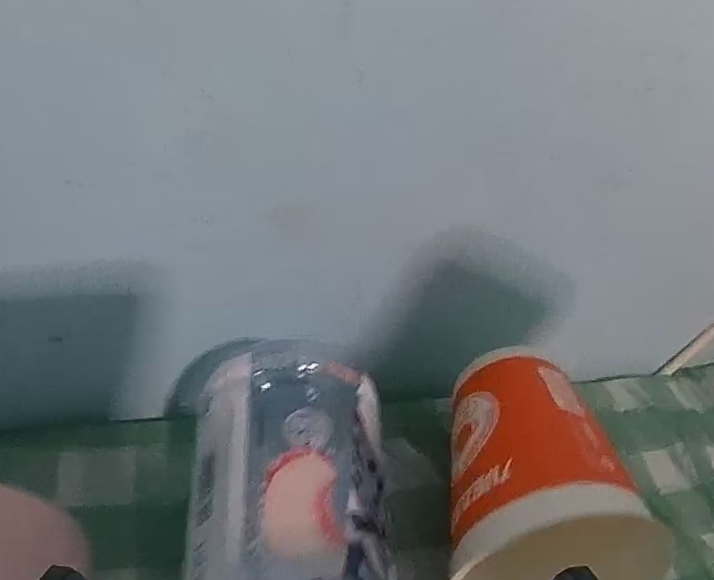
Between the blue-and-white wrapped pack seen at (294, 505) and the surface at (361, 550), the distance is 0.022 metres.
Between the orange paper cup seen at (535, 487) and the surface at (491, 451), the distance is 0.029 metres.
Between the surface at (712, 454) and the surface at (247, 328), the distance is 0.290 metres.
